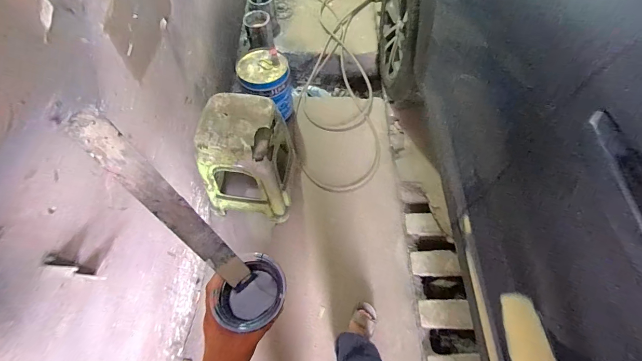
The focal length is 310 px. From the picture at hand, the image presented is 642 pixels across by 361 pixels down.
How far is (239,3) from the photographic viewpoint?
7.238ft

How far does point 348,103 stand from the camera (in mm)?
1930

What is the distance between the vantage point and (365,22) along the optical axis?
2299mm

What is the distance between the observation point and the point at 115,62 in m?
0.859

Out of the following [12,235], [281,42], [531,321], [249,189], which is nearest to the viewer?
[12,235]

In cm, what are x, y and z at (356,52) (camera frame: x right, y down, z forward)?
(25.5, -93.0, 225.6)

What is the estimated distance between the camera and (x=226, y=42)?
1.939 metres

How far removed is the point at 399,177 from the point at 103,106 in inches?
51.56

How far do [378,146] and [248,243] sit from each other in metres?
0.886

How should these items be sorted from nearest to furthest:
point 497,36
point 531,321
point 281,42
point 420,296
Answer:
point 531,321, point 497,36, point 420,296, point 281,42

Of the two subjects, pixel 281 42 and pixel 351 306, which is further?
pixel 281 42

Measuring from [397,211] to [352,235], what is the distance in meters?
0.266

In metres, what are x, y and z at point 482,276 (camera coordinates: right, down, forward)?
(0.433, 0.257, 0.832)

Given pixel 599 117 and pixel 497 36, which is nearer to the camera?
pixel 599 117

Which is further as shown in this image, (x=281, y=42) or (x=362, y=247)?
(x=281, y=42)

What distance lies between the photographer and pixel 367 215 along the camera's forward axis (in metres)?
1.495

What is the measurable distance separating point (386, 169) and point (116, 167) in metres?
1.504

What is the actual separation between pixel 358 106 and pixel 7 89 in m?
1.594

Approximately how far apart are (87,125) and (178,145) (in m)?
1.099

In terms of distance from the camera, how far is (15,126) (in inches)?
22.87

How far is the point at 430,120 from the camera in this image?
1237 millimetres

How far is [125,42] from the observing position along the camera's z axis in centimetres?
93.1

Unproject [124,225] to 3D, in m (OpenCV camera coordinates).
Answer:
(-0.567, 0.131, 0.898)
